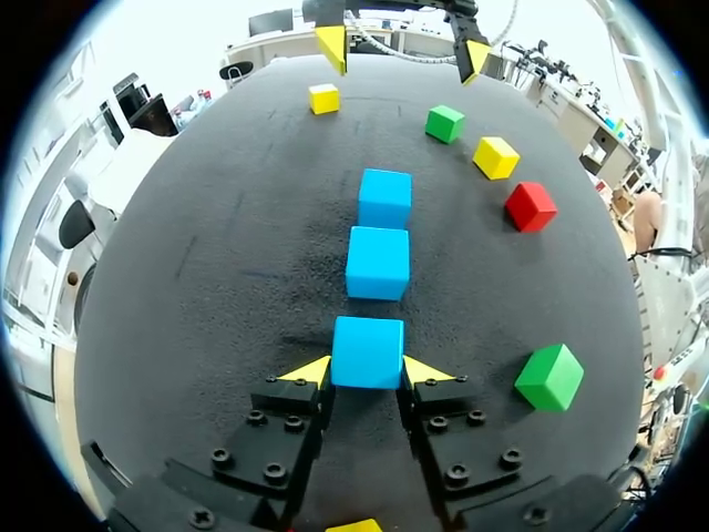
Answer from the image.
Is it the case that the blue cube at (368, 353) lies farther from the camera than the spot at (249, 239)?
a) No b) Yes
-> a
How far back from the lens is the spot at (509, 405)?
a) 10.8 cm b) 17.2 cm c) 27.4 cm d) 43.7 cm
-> a
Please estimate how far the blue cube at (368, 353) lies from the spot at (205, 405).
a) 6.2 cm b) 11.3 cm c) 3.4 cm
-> b
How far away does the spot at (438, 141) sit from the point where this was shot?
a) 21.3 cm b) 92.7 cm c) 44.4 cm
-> a
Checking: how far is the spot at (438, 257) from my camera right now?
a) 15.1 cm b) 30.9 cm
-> a
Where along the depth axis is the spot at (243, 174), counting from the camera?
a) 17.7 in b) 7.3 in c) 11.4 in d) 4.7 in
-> b
